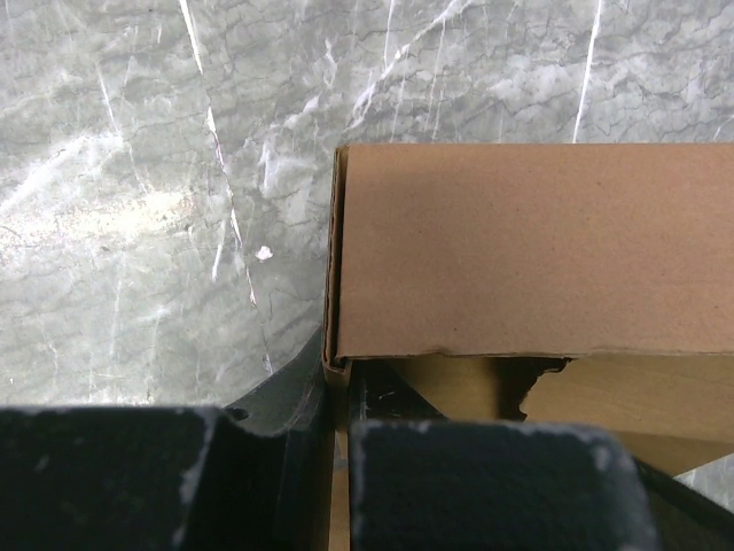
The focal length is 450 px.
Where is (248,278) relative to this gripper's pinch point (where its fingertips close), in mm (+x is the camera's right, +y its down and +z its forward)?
(-43, -18, 37)

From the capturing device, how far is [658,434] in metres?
0.154

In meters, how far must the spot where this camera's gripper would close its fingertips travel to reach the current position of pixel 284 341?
0.053

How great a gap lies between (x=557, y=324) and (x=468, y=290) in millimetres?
18

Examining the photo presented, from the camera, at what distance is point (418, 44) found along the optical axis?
198 millimetres

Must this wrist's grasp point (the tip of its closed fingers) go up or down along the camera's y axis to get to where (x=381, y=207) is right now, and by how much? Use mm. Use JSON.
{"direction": "up", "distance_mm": 34}

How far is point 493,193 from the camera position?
10.5 cm

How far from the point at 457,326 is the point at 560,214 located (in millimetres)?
38

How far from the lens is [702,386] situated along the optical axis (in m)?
0.137

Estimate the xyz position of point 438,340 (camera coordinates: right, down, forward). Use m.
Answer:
(0.014, 0.012, 0.087)

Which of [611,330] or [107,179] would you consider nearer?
[611,330]

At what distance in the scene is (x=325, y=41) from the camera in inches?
7.37

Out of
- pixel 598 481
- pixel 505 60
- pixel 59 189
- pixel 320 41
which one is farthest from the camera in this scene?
pixel 505 60

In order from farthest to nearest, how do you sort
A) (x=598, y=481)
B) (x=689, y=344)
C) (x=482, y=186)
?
(x=482, y=186) → (x=689, y=344) → (x=598, y=481)

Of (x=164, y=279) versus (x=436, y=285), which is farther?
(x=164, y=279)

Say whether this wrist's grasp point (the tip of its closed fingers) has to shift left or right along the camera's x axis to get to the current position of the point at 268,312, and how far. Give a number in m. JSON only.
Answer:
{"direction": "left", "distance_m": 0.035}

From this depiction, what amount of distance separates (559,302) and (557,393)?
10.8 centimetres

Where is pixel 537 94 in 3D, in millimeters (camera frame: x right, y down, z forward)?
(83, -89, 216)

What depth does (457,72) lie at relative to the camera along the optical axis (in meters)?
0.204

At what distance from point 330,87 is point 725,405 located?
0.587 ft

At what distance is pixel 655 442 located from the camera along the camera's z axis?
15.6cm

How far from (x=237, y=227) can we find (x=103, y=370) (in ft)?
0.251

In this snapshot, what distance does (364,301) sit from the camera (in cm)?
9.2

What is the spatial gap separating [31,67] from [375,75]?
0.130 m

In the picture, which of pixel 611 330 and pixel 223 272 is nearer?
pixel 611 330

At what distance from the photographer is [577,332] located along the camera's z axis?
8.6cm

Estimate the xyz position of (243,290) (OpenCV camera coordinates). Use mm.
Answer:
(-51, 5, 187)
